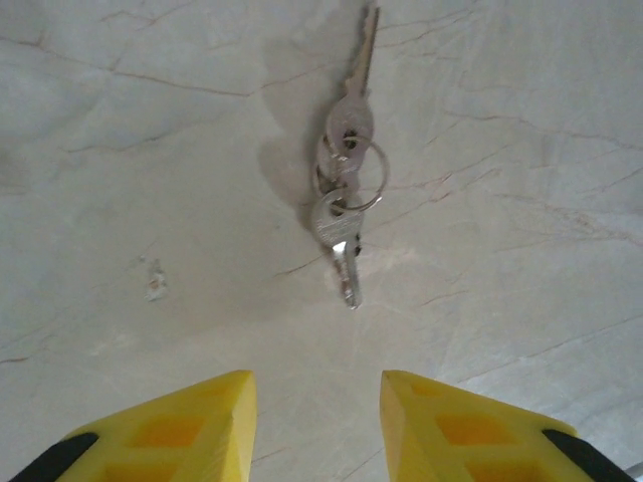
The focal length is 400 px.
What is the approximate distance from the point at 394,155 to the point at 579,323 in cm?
11.2

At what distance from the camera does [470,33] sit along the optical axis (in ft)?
0.363

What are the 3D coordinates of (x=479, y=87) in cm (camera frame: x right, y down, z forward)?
(4.9, -4.6, 11.6)

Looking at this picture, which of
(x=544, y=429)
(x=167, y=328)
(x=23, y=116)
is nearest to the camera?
(x=544, y=429)

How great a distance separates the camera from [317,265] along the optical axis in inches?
4.62

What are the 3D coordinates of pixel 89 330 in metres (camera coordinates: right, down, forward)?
(-0.060, 0.023, 0.104)

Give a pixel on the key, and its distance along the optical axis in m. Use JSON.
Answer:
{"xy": [340, 226], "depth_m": 0.115}

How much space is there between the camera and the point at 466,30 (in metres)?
0.110

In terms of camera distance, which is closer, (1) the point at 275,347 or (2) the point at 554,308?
(1) the point at 275,347

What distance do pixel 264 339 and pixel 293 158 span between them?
0.179ft

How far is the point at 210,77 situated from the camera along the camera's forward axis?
95 mm

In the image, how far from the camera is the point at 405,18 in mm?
104

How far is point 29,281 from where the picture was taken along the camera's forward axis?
0.315 feet

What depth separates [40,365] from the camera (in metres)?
0.103

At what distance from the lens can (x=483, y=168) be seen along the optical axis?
0.408ft

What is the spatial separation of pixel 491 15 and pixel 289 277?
9.4 cm

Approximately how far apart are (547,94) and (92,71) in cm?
12.9

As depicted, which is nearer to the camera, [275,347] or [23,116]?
[23,116]
